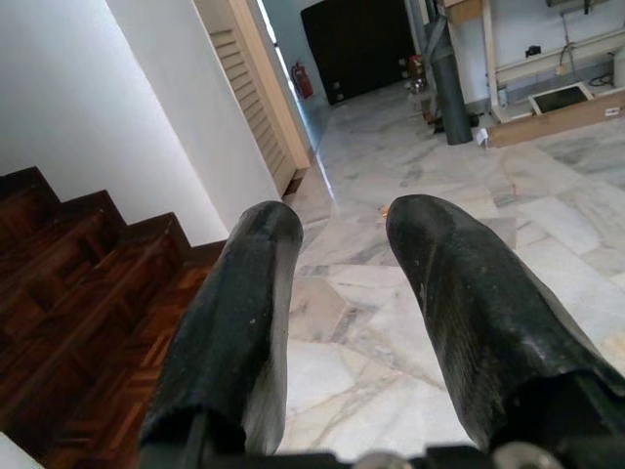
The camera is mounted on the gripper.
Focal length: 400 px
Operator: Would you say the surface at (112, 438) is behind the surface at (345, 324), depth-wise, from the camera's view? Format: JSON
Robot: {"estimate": false}
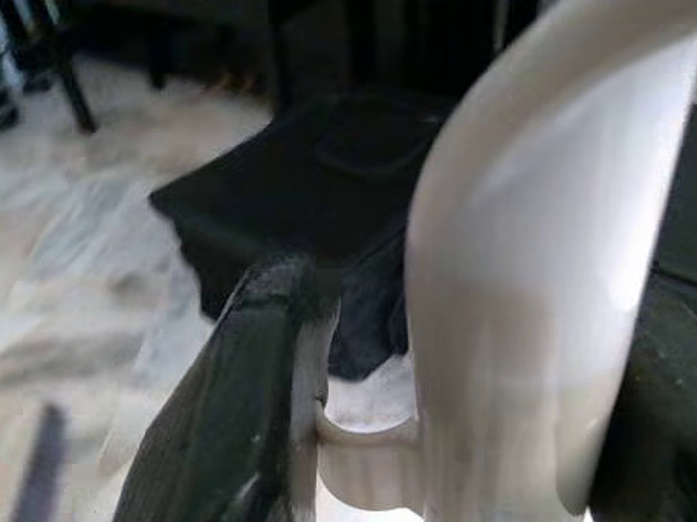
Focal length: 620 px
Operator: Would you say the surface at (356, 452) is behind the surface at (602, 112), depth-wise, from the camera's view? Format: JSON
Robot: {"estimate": true}
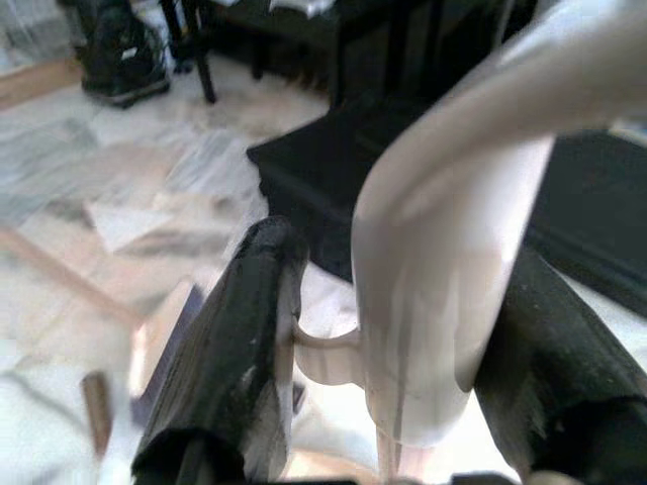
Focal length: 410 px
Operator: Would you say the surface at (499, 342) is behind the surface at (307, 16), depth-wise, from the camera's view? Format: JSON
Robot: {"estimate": false}
